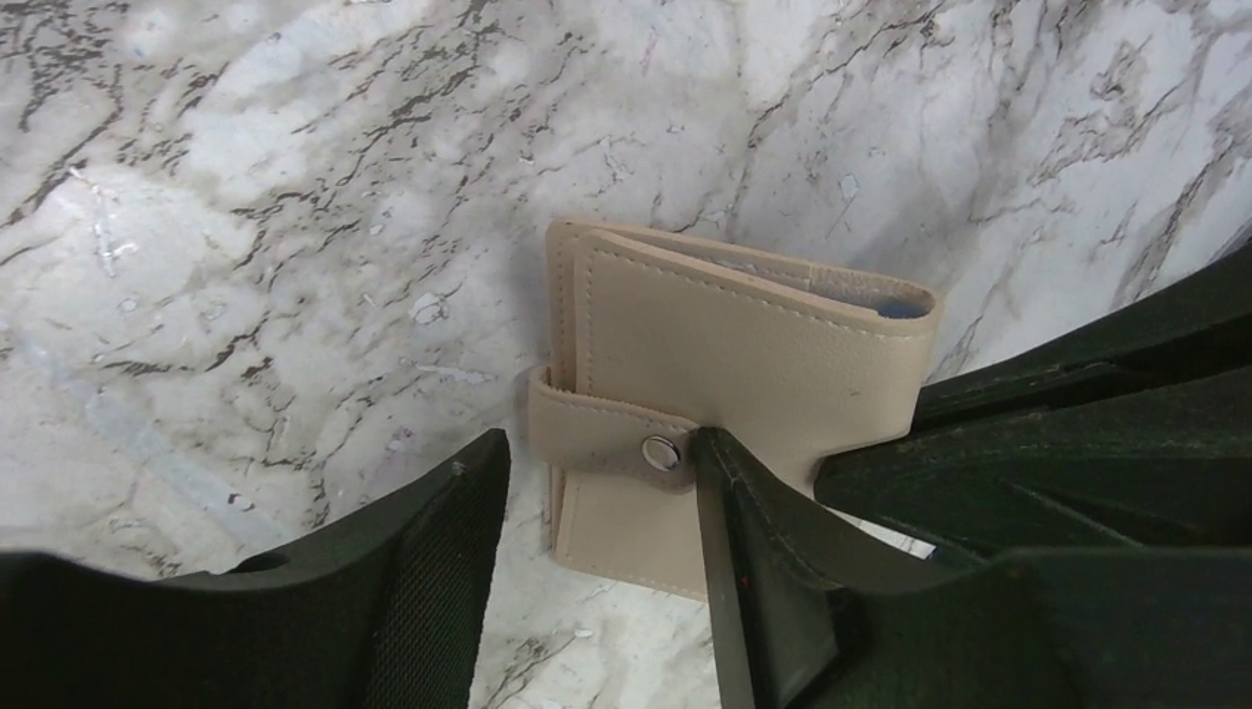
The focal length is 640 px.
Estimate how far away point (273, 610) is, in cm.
4.9
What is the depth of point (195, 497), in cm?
14.1
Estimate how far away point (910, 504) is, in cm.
13.6
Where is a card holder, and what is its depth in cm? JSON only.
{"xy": [715, 333], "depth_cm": 12.6}
